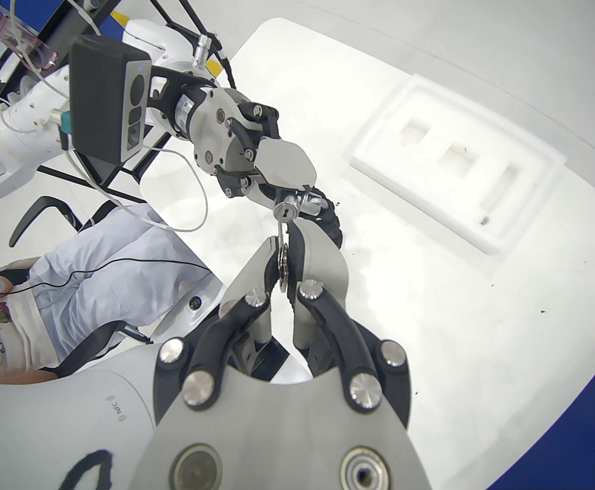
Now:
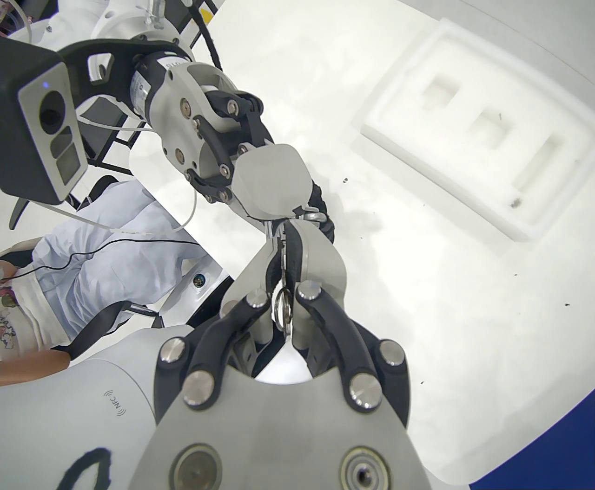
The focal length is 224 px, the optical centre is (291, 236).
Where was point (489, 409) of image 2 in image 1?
[481, 418]
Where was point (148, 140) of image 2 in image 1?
[161, 163]
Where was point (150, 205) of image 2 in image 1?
[154, 228]
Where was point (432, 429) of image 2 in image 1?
[428, 442]
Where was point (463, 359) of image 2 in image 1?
[452, 367]
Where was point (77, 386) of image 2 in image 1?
[79, 390]
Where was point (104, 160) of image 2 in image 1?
[109, 186]
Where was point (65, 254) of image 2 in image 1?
[64, 273]
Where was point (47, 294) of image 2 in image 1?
[42, 311]
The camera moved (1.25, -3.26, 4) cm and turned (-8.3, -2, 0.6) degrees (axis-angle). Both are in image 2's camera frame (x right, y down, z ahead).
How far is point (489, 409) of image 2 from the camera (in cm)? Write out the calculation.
In image 1: (481, 418)
Lens distortion: too large to triangulate
Estimated depth ≈ 33.4 cm
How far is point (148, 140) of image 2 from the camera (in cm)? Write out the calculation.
In image 1: (161, 163)
Lens distortion: small
With the camera's turn undone = (161, 163) rotated by (8.3, 2, -0.6) degrees = (163, 128)
Shift in x = 163 − 148 = 15 px
Pixels from centre = 163 − 291 = -128 px
Depth = (focal length × move right − pixels from centre × move ahead) ÷ shift = (224 × 1.25 − (-128) × 4) ÷ 15 = (280 − (-512)) ÷ 15 = 792 ÷ 15 = 52.8 cm
